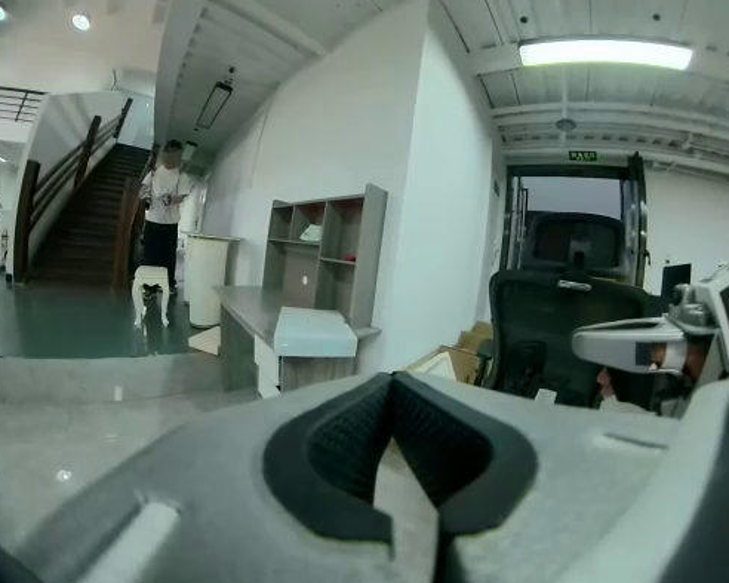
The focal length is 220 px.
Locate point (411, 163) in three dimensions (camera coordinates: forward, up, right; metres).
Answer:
(0.859, 0.552, 0.193)

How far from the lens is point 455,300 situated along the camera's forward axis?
5.012ft

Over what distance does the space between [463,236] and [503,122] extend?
1.800 meters

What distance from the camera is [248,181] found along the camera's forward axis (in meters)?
2.112

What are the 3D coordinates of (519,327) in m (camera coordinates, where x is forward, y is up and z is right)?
(0.661, -0.134, 0.525)

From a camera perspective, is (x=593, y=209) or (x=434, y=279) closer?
(x=434, y=279)

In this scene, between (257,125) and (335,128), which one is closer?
(335,128)

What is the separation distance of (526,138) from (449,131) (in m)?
2.256

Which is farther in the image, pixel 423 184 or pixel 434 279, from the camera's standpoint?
pixel 434 279

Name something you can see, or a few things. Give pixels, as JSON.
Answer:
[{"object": "person", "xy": [163, 208]}]

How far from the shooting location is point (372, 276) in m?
0.950

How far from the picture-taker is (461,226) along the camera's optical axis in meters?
1.393

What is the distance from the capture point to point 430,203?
1.033 metres

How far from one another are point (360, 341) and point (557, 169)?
378.8 centimetres

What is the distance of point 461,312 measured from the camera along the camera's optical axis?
168.6 cm

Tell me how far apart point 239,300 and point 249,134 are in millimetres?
2434

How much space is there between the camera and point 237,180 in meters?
2.393

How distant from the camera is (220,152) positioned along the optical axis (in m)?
3.426
